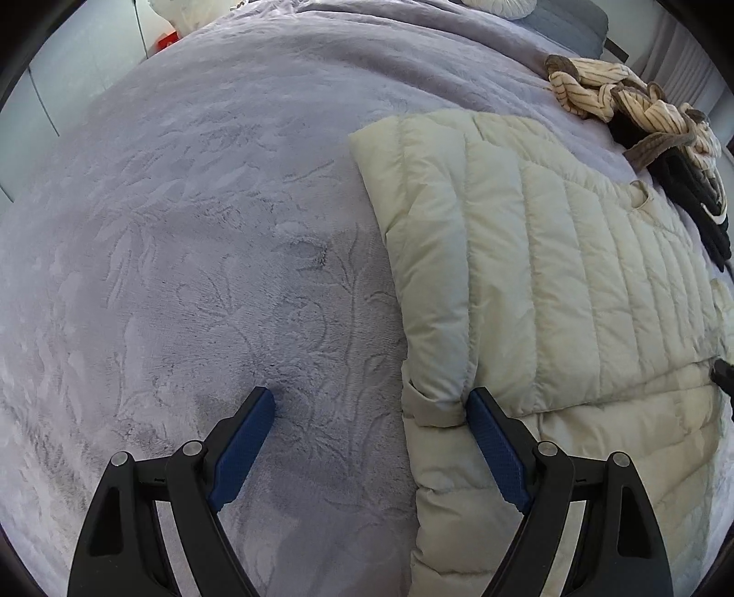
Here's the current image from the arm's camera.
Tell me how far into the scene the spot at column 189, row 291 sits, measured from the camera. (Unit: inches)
Approximately 5.3in.

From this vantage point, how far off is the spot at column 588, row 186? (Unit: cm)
The camera is 17.2cm from the spot at column 588, row 186.

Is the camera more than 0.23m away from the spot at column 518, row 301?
no

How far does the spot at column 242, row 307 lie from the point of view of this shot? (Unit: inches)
5.3in.

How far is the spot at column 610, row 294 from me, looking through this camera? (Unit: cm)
Looks like 12.2cm.

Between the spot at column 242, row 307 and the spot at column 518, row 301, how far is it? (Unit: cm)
~13.2cm

